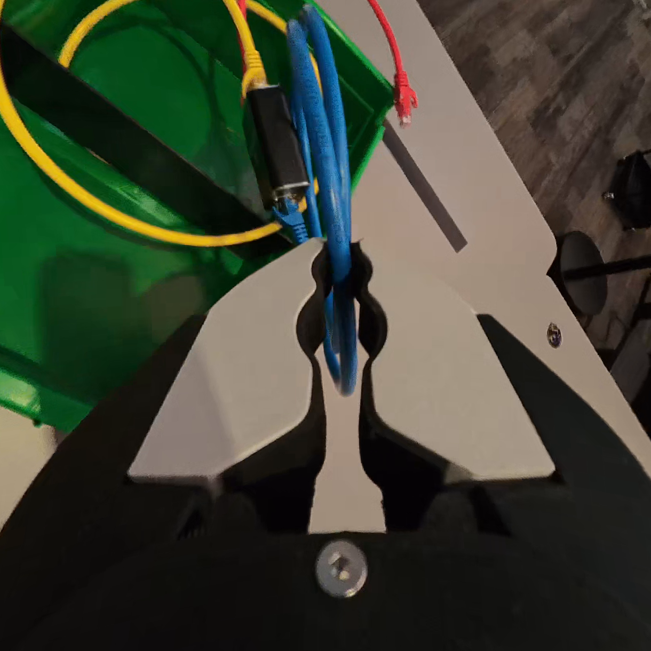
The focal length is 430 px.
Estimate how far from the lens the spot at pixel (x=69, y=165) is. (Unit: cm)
27.9 cm

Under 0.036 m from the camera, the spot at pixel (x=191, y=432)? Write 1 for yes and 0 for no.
0

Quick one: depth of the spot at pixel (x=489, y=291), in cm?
49.5 cm

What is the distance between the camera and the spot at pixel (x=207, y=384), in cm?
8.3 cm

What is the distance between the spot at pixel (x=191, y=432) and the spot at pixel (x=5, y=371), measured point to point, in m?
0.202 m

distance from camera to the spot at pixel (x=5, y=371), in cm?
22.6 cm

